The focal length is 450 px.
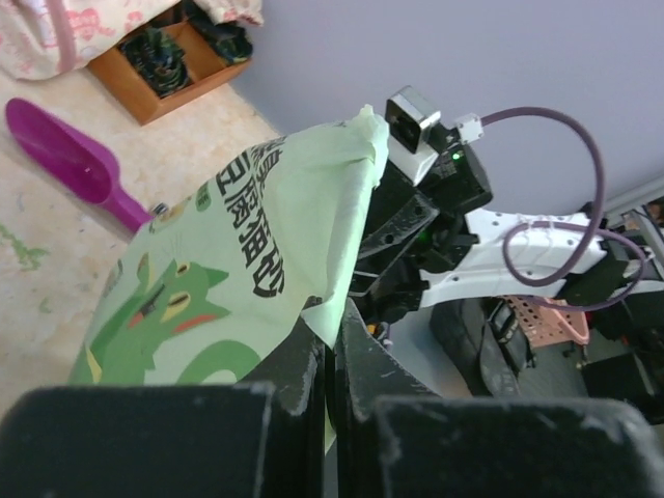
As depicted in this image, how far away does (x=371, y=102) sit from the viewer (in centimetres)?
81.0

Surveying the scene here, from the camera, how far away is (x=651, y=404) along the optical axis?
12.465 feet

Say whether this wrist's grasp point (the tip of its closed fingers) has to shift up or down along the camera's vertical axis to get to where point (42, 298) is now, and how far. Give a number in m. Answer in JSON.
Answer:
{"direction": "down", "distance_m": 0.026}

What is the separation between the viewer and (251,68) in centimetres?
80.6

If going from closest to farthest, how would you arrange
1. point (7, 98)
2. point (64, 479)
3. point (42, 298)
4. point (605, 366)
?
point (64, 479) < point (42, 298) < point (7, 98) < point (605, 366)

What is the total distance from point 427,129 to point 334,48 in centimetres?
47.4

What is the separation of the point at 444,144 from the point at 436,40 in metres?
0.44

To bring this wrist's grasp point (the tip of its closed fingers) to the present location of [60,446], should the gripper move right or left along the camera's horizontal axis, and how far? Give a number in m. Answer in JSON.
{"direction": "left", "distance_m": 0.019}

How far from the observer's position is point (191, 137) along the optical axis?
25.04 inches

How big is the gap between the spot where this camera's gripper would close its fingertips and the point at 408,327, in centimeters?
69.8

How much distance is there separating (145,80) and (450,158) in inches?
15.36

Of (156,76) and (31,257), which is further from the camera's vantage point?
(156,76)

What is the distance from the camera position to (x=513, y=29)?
68.4cm

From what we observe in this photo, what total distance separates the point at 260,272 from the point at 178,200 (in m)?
0.45

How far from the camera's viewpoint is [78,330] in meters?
0.41

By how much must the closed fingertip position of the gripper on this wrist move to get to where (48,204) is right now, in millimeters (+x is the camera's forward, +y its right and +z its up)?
(297, -285, 64)

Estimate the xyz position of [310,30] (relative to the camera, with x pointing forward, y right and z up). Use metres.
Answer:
(0.752, -0.036, 0.368)

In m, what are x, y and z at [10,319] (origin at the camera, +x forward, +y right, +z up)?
(0.381, -0.276, -0.060)

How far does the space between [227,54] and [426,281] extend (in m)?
0.45

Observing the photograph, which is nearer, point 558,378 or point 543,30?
point 543,30

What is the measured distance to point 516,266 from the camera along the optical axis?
1.821ft

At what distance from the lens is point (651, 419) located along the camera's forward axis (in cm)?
376.5

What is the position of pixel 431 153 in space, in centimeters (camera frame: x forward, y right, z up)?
(38.0, 8.4, 8.1)

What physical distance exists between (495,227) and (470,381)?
42.4 centimetres

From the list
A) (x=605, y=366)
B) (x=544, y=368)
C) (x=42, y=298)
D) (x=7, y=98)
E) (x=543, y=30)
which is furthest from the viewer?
(x=605, y=366)

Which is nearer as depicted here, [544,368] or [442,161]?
[442,161]

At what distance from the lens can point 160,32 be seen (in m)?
0.56
